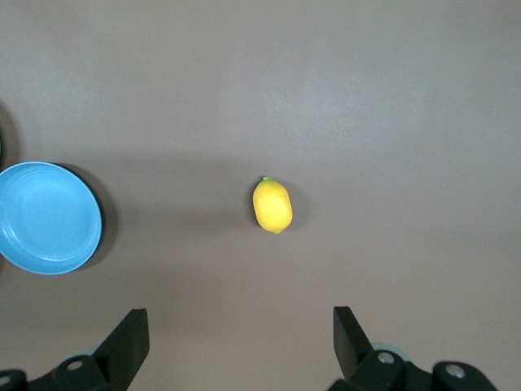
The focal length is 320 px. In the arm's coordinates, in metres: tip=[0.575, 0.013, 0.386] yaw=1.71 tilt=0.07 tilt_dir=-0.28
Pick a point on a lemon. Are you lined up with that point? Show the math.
Lemon: pixel (272, 205)
Where the gripper would land: (259, 196)
Error right in the image ≈ 0.019 m
Error up in the image ≈ -0.013 m
Image right, in the arm's axes = (cos(yaw), sin(yaw)) = (cos(1.71), sin(1.71)) = (-0.139, 0.990)
Image up, in the arm's axes = (-sin(yaw), cos(yaw)) = (-0.990, -0.139)
Move = error right × image right + error up × image up = 0.019 × (-0.139, 0.990) + (-0.013) × (-0.990, -0.139) = (0.010, 0.021) m
Target = tip + move = (0.575, 0.013) + (0.010, 0.021) = (0.585, 0.034) m
Distance to move = √(0.010² + 0.021²) = 0.023 m
Lined up (within 0.02 m)? 0.023 ≥ 0.02, so no
